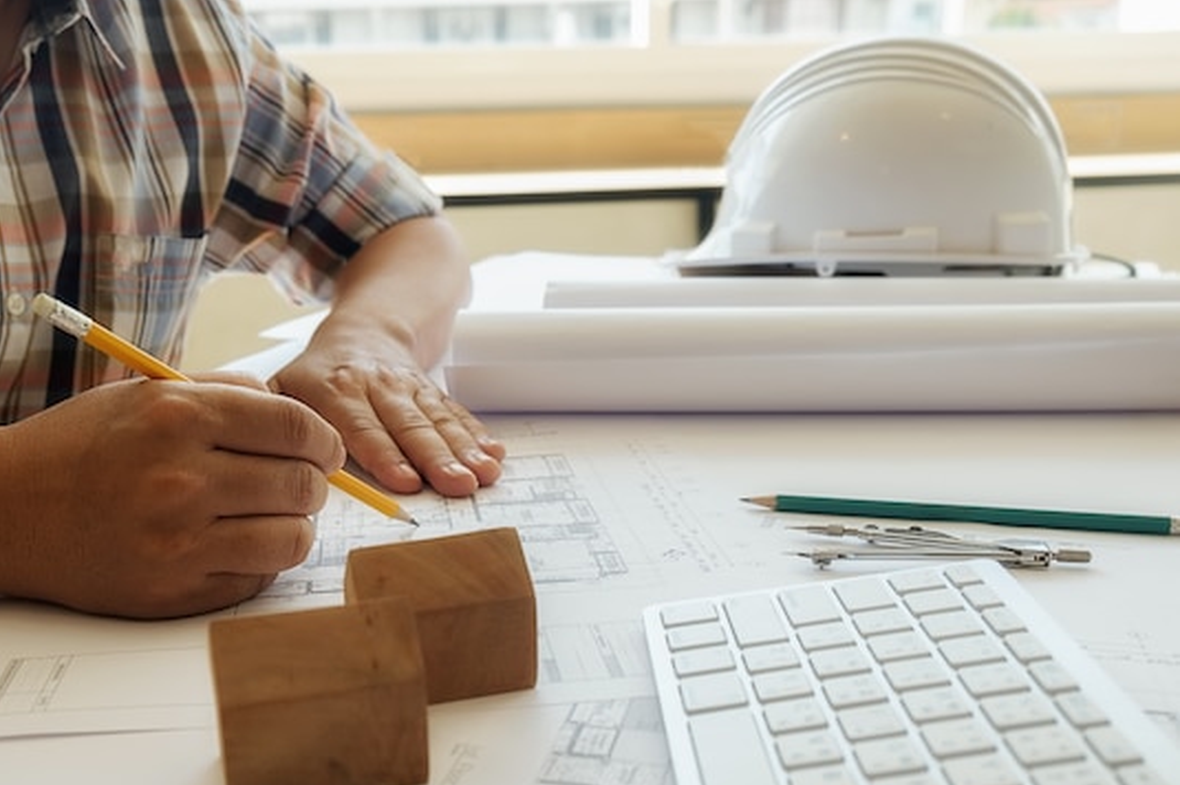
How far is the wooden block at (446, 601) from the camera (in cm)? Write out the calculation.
Edge pixels: (344, 601), (536, 601)
Actual span: about 7.2 cm
Span in the image = 536 - 344 = 192 px
Focal length: about 1210 px
Depth = focal length * actual span / span in the image = 1210 * 7.2 / 192 = 45.4 cm
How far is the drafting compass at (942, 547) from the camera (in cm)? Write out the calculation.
Edge pixels: (795, 553), (1091, 553)
Actual span: about 13.8 cm
Span in the image = 1091 - 795 = 296 px
Depth = focal length * actual span / span in the image = 1210 * 13.8 / 296 = 56.4 cm
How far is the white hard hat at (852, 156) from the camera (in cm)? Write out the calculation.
Edge pixels: (681, 260), (1071, 257)
Actual span: about 34.0 cm
Span in the image = sqrt((1071 - 681)^2 + (260 - 257)^2) = 390 px
Depth = focal length * actual span / span in the image = 1210 * 34.0 / 390 = 105.5 cm
